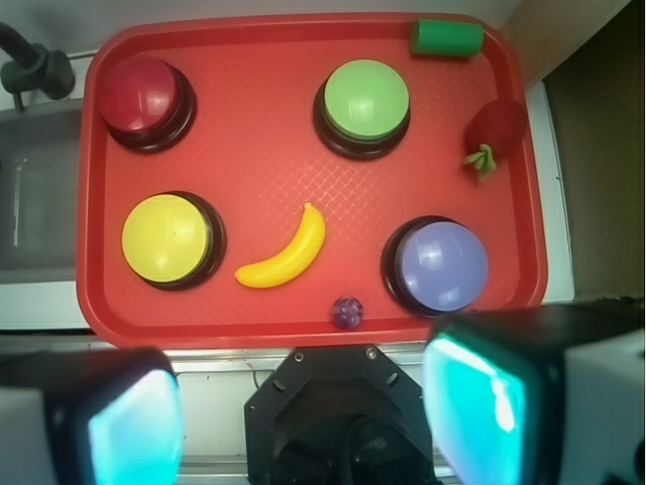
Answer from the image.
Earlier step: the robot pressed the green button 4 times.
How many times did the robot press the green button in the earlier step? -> The robot pressed the green button 4 times.
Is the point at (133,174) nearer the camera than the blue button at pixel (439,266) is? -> no
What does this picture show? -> A tray holding four round push buttons, a toy banana and a few other small objects sits beside a sink, with the gripper in the foreground.
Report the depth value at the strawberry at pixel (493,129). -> 10.7 inches
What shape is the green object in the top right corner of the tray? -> It is a cylinder.
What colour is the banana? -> Yellow
